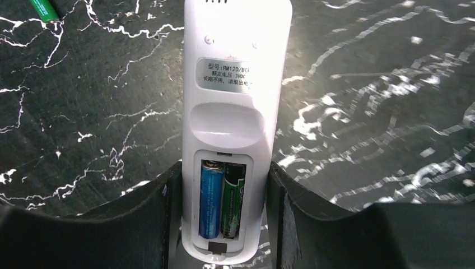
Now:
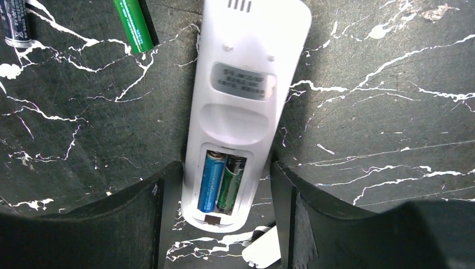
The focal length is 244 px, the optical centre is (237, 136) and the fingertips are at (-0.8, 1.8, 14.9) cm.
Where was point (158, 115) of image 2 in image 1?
[78, 72]
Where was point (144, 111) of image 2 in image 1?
[66, 71]
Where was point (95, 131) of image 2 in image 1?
[35, 96]
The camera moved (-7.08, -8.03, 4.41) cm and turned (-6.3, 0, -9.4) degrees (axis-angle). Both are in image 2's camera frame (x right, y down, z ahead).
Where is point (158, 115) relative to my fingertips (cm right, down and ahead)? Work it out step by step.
Same point in image 1: (78, 72)
Lens distortion: small
Corrected for the turn = (78, 72) rotated by (6.3, 0, 9.4) degrees = (87, 16)
Disparity in y = 16 − 115 = -99 px
Pixels from centre = 16 − 136 = -120 px
Depth = (focal length × move down − pixels from centre × move ahead) ÷ disparity = (244 × (-8.03) − (-120) × 4.41) ÷ (-99) = (-1959.32 − (-529.2)) ÷ (-99) = -1430.12 ÷ (-99) = 14.4 cm
Right of the camera = (x − centre x) × depth ÷ focal length = (158 − 237) × 14.4 ÷ 244 = -4.7 cm
Down from the camera = (y − centre y) × depth ÷ focal length = (115 − 136) × 14.4 ÷ 244 = -1.2 cm
Offset = (right, down, depth) − fingertips = (-4.7, -1.2, 14.4) − (-0.8, 1.8, 14.9) = (-3.9, -3.0, -0.5) cm
If I closed now, would that point be between the fingertips? no
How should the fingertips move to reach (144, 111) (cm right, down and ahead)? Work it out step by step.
Same point in image 1: (66, 71)
Lens distortion: small
Corrected for the turn = (66, 71) rotated by (6.3, 0, 9.4) degrees = (74, 13)
Disparity in y = 13 − 111 = -98 px
Pixels from centre = 13 − 136 = -123 px
Depth = (focal length × move down − pixels from centre × move ahead) ÷ disparity = (244 × (-8.03) − (-123) × 4.41) ÷ (-98) = (-1959.32 − (-542.43)) ÷ (-98) = -1416.89 ÷ (-98) = 14.5 cm
Right of the camera = (x − centre x) × depth ÷ focal length = (144 − 237) × 14.5 ÷ 244 = -5.5 cm
Down from the camera = (y − centre y) × depth ÷ focal length = (111 − 136) × 14.5 ÷ 244 = -1.5 cm
Offset = (right, down, depth) − fingertips = (-5.5, -1.5, 14.5) − (-0.8, 1.8, 14.9) = (-4.7, -3.3, -0.4) cm
If I closed now, would that point be between the fingertips? no
